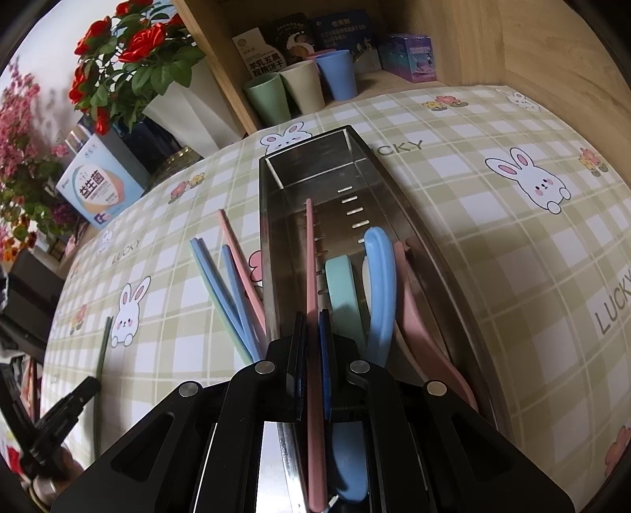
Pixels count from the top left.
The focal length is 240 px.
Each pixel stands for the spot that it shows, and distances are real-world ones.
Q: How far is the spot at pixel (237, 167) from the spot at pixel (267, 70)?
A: 33.1 centimetres
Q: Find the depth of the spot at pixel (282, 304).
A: 13.4 centimetres
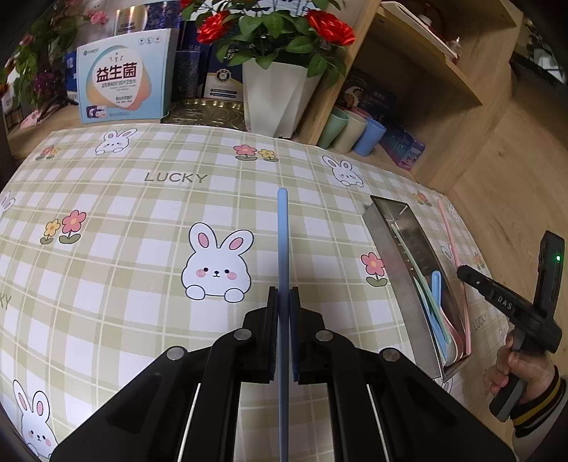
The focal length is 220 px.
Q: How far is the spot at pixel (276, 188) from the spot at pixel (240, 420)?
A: 29.3 centimetres
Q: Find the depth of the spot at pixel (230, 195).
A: 28.5 centimetres
